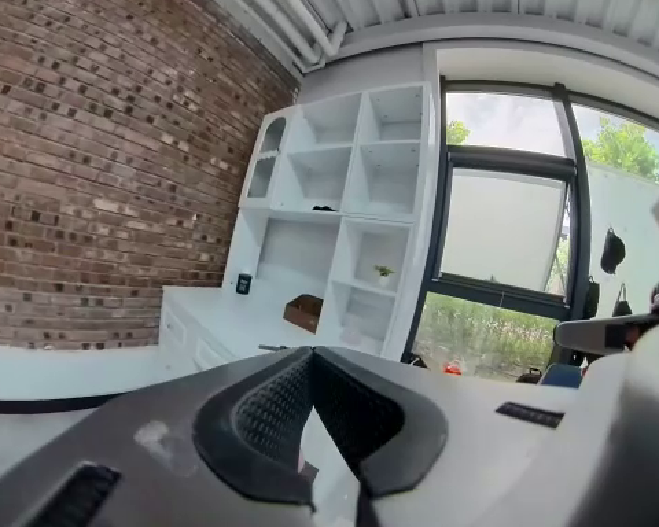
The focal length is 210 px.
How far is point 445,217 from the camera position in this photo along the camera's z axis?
3.793 ft

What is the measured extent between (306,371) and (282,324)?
809 millimetres

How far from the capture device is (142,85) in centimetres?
54.8

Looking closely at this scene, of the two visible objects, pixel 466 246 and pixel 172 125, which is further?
pixel 466 246

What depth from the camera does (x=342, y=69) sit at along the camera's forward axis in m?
1.27

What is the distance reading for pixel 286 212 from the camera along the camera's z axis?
982 millimetres

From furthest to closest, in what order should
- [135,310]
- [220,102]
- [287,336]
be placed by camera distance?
1. [220,102]
2. [135,310]
3. [287,336]

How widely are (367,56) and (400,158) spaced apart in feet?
3.93

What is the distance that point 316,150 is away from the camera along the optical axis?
90.2 cm

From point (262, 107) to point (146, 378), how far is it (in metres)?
1.91

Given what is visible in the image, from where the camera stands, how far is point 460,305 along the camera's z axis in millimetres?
1145

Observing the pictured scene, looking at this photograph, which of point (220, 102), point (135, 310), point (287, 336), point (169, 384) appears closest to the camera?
point (169, 384)

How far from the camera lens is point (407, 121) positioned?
3.036 feet

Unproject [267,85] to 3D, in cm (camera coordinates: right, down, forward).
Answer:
(-43.1, -129.3, 116.3)

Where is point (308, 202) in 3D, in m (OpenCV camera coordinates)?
(-0.123, -0.362, 1.191)

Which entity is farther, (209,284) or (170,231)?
(209,284)

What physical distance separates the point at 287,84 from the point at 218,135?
828mm

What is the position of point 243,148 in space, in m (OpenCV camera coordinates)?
(-0.556, -0.753, 1.176)

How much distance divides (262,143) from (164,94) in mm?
619

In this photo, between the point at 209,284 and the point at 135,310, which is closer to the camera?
the point at 135,310

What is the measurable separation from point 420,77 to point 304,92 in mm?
951

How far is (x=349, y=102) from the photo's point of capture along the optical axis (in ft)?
2.87

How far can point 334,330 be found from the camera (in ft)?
3.05
